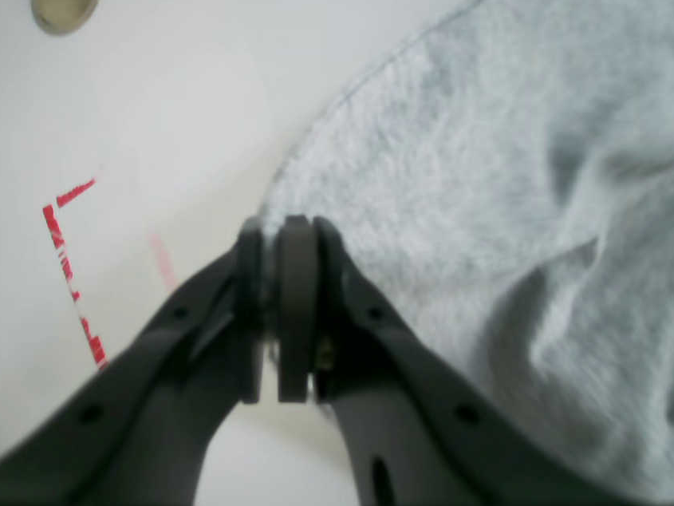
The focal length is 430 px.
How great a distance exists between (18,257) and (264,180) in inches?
8.51

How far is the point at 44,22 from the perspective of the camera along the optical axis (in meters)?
0.319

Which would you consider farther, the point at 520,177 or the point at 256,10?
the point at 256,10

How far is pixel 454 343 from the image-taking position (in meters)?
0.206

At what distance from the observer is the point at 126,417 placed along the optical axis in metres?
0.057

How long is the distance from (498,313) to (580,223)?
0.170 ft

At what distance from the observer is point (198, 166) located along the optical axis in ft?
0.914

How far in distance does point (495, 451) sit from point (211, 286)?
2.40 inches

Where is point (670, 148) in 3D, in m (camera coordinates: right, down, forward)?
(0.137, -0.043, 0.199)

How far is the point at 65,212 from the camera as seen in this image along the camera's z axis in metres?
0.304

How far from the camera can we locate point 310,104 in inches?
10.28

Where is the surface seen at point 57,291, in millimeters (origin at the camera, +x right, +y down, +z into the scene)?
(-210, 29, 302)

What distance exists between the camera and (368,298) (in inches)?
3.58

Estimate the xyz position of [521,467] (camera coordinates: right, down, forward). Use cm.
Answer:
(2.3, 2.7, 5.6)

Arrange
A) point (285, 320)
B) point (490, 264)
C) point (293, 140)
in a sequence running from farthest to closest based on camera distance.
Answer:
point (293, 140) → point (490, 264) → point (285, 320)

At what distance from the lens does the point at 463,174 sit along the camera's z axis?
214 mm

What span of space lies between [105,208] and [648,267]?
0.314 metres

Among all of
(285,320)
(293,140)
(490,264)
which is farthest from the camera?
(293,140)

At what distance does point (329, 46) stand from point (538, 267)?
0.552 ft

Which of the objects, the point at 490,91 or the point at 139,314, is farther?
the point at 139,314

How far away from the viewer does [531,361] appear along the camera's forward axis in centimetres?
19.8

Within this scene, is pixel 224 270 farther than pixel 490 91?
No

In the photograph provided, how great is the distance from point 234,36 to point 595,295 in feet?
0.819
